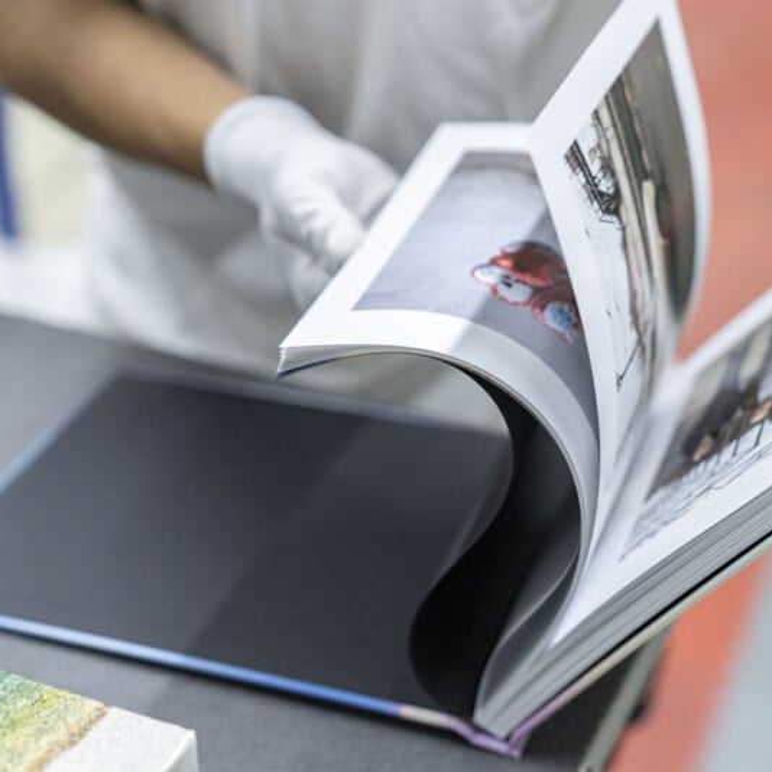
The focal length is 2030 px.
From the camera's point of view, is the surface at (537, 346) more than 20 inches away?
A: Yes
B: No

A

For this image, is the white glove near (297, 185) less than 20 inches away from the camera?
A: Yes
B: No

B

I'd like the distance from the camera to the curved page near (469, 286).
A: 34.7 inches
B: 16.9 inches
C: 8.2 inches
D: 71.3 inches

A

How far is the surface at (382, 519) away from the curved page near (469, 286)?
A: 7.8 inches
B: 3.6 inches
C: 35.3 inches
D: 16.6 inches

A

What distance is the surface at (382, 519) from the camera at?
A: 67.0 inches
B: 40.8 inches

B

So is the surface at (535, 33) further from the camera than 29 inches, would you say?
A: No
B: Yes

B

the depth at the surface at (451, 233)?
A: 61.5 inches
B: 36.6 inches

B

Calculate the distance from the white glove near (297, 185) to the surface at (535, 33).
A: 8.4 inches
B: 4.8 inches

A

